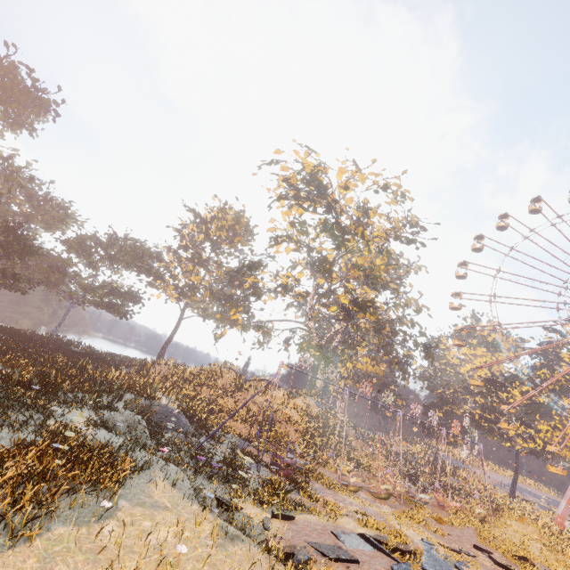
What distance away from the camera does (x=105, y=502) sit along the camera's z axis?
18.4ft

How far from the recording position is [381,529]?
1326cm

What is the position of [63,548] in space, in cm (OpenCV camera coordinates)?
(-363, 431, 467)

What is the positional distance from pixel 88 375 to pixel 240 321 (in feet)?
51.2

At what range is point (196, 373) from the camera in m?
33.2

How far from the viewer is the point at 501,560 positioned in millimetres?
15570

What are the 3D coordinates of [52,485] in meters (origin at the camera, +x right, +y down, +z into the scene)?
(-4.97, 4.28, 6.08)

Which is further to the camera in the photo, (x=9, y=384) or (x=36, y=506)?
(x=9, y=384)

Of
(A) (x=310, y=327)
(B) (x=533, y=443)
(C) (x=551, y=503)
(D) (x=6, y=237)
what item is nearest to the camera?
(D) (x=6, y=237)

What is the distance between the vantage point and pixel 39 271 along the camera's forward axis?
1640 inches

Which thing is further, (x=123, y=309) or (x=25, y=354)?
(x=123, y=309)

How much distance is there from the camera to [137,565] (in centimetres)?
493

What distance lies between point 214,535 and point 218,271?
4055cm

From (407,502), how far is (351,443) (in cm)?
735

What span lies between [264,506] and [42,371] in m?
12.4

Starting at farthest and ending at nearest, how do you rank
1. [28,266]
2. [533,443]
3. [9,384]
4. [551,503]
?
[551,503], [28,266], [533,443], [9,384]

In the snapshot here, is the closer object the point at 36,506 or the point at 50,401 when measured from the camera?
the point at 36,506

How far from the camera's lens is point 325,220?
82.9 ft

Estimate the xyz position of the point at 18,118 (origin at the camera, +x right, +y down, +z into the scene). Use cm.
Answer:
(-3100, -1931, 3312)

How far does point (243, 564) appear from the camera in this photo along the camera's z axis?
6008 millimetres

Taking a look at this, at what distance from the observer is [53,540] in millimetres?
4746

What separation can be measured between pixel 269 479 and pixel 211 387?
1673 cm

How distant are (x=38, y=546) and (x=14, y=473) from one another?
74.8 inches
